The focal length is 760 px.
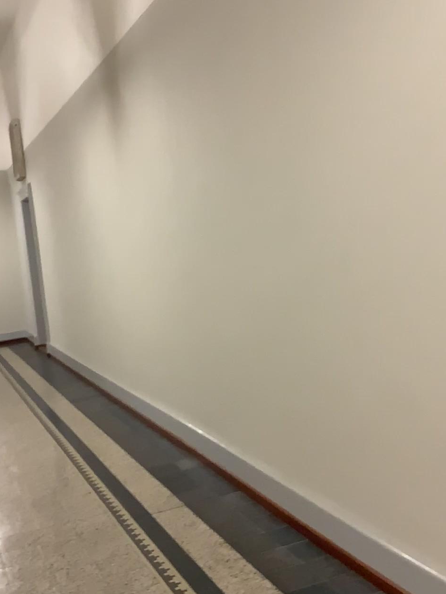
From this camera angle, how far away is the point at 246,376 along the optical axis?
422 cm

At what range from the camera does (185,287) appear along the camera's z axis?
4.96 m

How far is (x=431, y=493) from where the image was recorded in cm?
275

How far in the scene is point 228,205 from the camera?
4.14 m

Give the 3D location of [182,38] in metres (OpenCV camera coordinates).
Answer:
(-0.24, -1.53, 4.45)

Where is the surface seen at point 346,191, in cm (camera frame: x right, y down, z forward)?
(49, -42, 301)

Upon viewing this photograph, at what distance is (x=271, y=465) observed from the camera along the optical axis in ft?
13.2

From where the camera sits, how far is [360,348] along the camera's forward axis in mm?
3053

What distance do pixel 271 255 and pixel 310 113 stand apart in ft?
2.61

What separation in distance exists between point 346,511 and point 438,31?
201 centimetres

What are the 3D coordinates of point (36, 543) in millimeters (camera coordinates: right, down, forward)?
(-950, 1255, 3878)

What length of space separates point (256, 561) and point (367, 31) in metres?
2.27

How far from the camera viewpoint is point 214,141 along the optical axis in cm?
421

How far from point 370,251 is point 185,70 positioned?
2.12 m

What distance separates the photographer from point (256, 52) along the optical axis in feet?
11.7

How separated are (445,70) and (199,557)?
2.35 meters

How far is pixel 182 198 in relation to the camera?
190 inches
